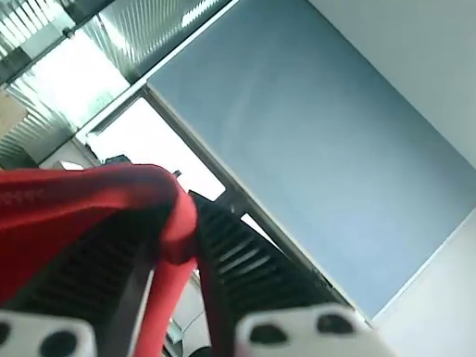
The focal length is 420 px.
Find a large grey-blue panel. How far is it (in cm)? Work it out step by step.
Pixel: (306, 127)
Endpoints: (208, 29), (431, 252)
Apparent size = √((431 − 208)² + (252 − 29)²) = 315 px
Physical size ≈ 161.4 cm
Depth = focal length × physical size ÷ apparent size = 420 × 161.4 ÷ 315 = 215.2 cm
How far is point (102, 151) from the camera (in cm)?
231.6
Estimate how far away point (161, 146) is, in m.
2.32
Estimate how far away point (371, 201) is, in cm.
214.0
